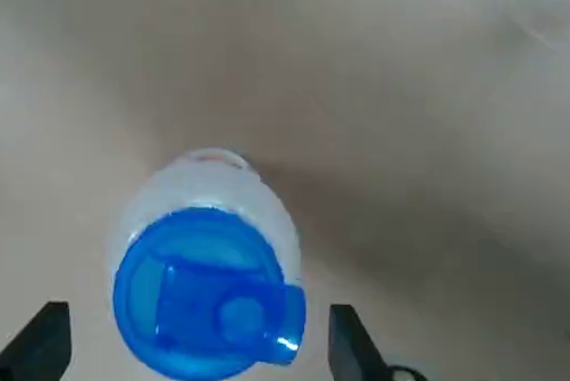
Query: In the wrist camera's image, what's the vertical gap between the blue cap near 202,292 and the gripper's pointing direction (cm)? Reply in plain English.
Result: According to the wrist camera, the blue cap near 202,292 sits relative to the claw's center line at 1.1 cm up.
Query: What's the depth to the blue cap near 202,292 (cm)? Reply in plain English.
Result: Looking through the camera, the blue cap near 202,292 is about 14.6 cm away.
